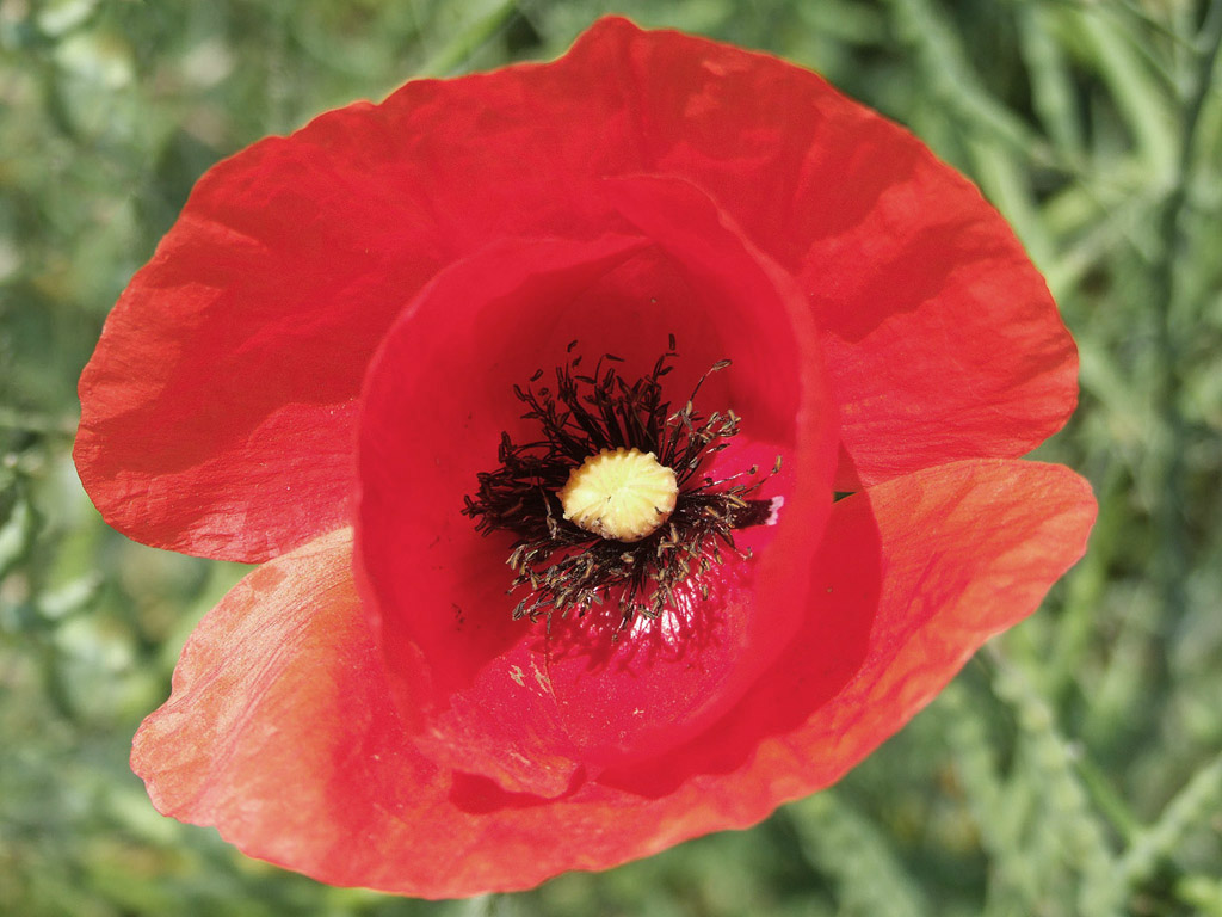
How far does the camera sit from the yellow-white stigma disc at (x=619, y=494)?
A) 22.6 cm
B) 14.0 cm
B
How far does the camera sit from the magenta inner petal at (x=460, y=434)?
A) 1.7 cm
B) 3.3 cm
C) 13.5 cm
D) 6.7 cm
C
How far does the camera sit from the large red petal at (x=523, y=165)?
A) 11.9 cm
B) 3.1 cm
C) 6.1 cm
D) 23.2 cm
A
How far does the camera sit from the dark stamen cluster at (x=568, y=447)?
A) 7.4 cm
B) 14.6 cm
B
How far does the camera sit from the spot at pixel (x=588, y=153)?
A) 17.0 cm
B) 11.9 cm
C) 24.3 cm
B
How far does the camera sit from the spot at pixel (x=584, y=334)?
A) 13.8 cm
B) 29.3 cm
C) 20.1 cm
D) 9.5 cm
A
